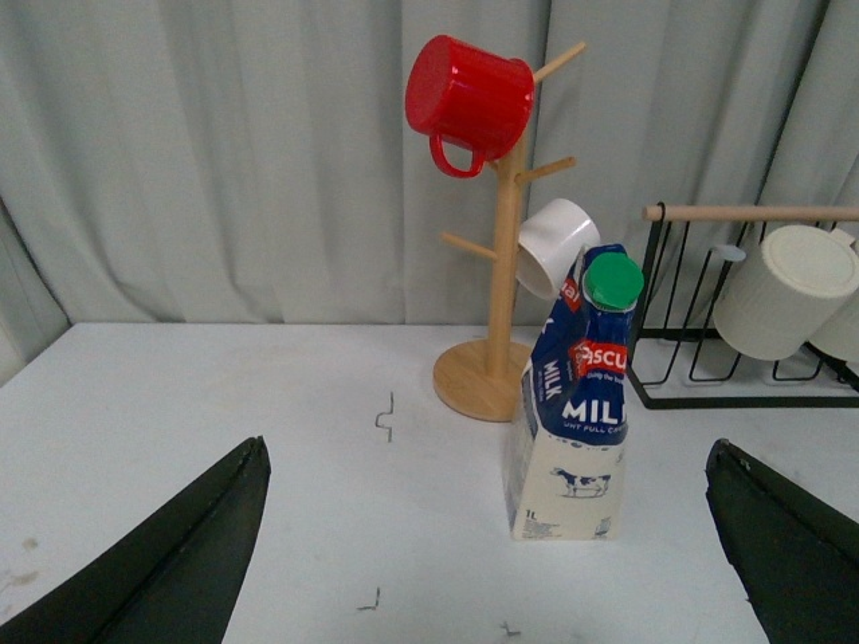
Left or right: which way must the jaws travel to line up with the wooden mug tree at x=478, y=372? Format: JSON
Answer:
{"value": "right"}
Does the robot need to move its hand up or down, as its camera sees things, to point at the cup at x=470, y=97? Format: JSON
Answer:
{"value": "up"}
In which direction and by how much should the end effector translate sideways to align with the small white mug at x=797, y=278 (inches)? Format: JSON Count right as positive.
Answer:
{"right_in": 10.9}
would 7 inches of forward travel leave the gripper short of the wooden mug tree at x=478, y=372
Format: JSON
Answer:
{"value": true}
